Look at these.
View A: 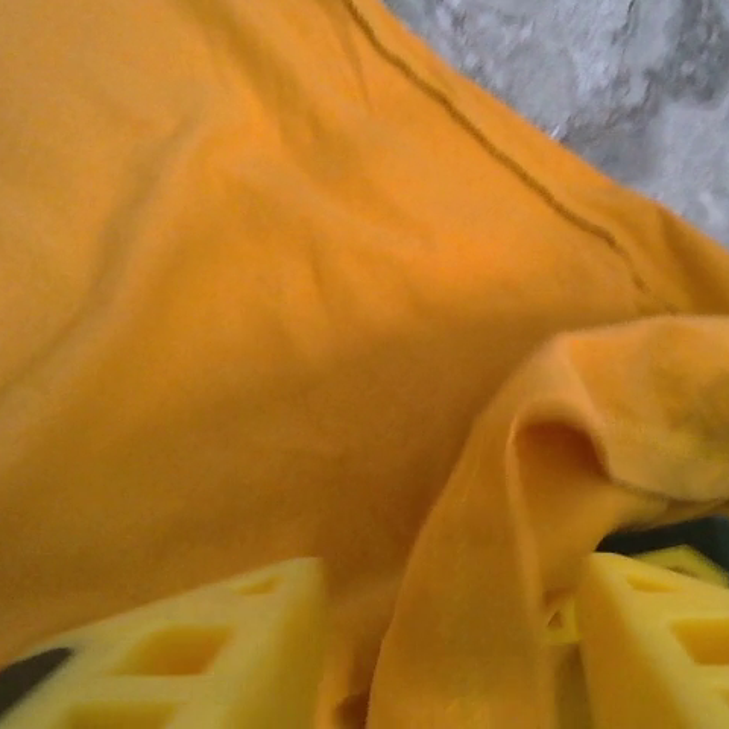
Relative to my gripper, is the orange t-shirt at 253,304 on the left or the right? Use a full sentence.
Aligning the TCP with the orange t-shirt at 253,304 requires a shift to the left.

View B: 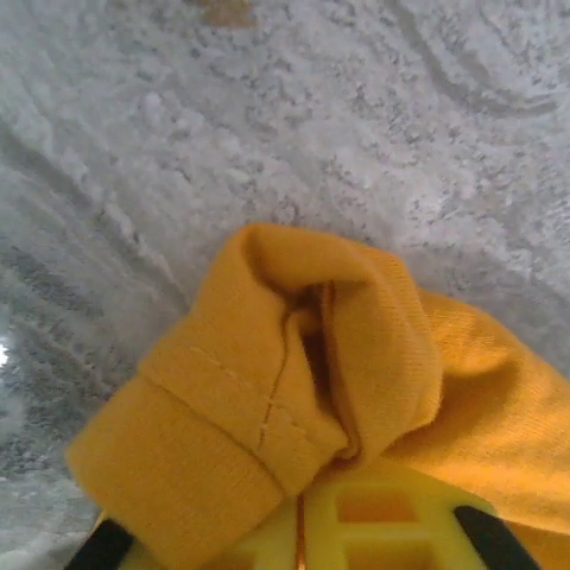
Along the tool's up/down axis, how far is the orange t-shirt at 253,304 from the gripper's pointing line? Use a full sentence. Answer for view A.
The up/down offset of the orange t-shirt at 253,304 from the tool axis, in the tool frame, is 9 mm up.

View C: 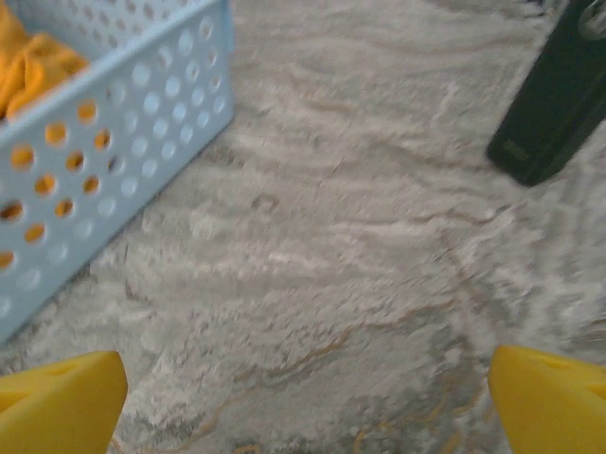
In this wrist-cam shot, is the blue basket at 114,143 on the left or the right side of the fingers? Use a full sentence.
To reach the blue basket at 114,143, the hand has to go left.

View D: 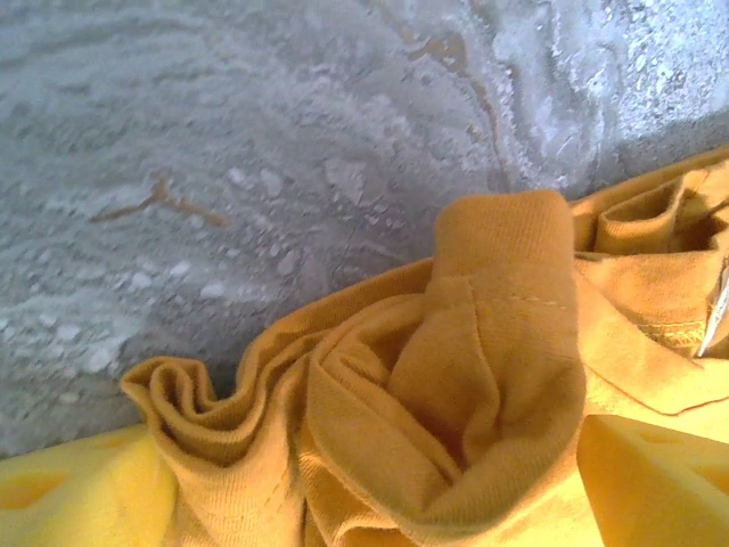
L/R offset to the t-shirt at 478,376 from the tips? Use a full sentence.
The lateral shift required before the jaws line up with the t-shirt at 478,376 is 19 mm to the right.

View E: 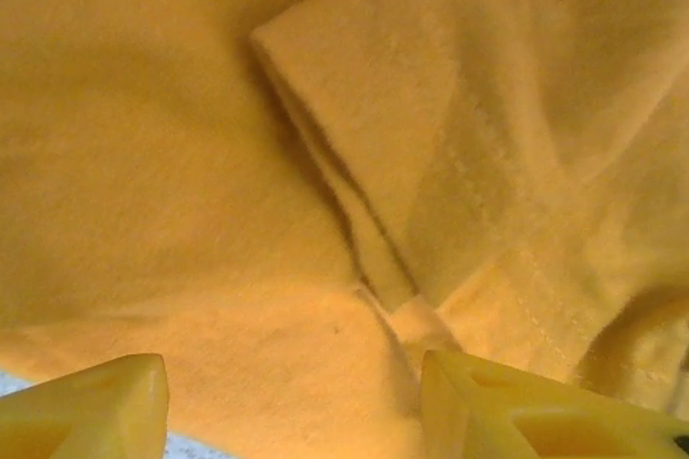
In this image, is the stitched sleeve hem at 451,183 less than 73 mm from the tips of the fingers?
yep

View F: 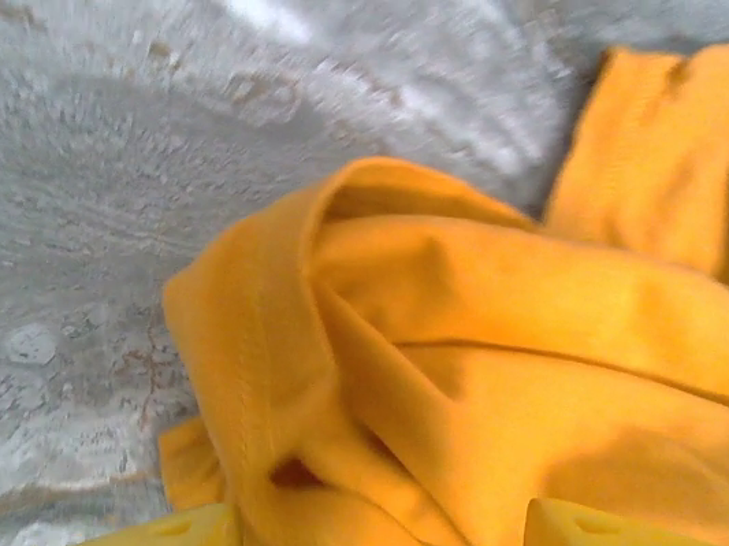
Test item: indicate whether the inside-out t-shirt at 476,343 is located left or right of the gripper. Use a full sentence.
Measured against the claw, the inside-out t-shirt at 476,343 lies right.

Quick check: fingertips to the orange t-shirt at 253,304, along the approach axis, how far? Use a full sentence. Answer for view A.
Projected onto the approach axis, the distance from the fingertips to the orange t-shirt at 253,304 comes to 105 mm.

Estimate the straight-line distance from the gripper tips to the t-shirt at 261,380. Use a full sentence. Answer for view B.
The straight-line distance between the gripper tips and the t-shirt at 261,380 is 43 mm.

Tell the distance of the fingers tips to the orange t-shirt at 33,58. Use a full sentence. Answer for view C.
From the fingertips, the distance to the orange t-shirt at 33,58 comes to 214 mm.

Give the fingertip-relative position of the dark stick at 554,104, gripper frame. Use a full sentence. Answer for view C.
The move that takes the tool tip to the dark stick at 554,104, in its own frame, is 121 mm to the right, 50 mm up and 116 mm forward.

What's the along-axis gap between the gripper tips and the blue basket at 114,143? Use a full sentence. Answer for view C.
Moving straight along its axis, the tool tip reaches the level of the blue basket at 114,143 after 93 mm.

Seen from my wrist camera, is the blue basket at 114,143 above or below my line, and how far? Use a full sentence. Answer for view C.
On the wrist cam picture, the blue basket at 114,143 is away from where the fingers aim, vertically, by 36 mm up.

